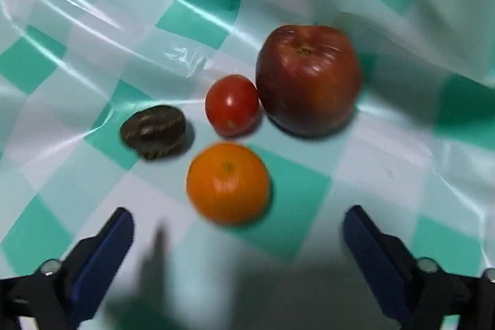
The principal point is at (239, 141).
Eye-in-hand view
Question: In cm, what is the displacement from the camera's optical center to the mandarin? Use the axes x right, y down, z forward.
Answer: (-0.5, 2.0, 12.1)

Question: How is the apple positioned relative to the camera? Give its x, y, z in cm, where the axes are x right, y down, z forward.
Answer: (3.5, -3.0, 13.5)

